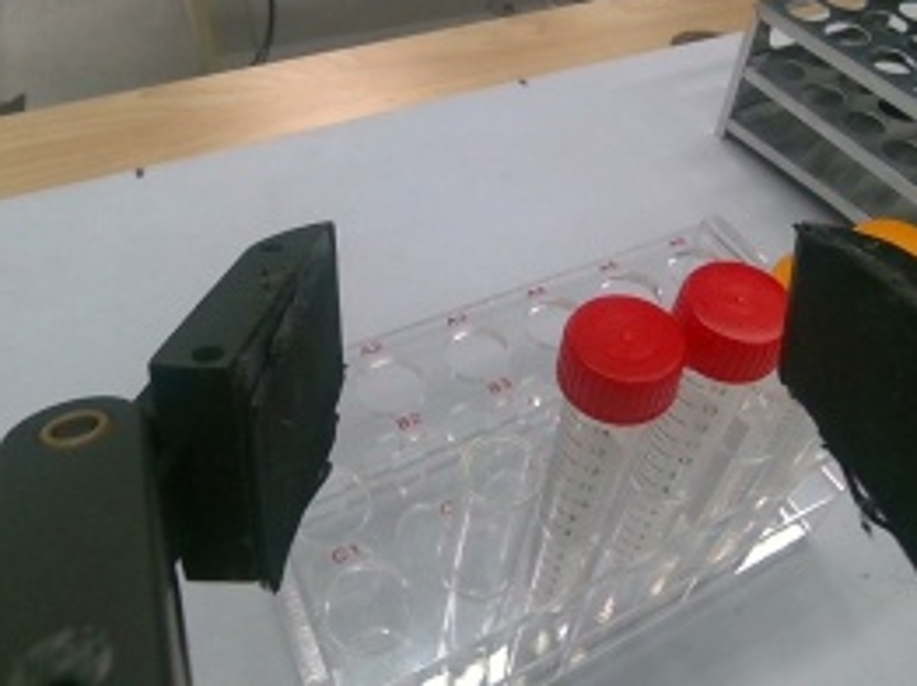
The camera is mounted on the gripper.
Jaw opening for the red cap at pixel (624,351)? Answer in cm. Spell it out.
two centimetres
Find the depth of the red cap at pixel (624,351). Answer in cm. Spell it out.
twelve centimetres
